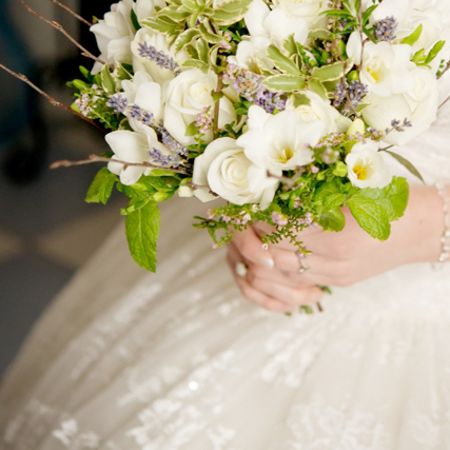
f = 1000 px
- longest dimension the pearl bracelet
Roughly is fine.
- Approx. 60 mm
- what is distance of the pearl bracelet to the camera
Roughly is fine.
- Approx. 699 mm
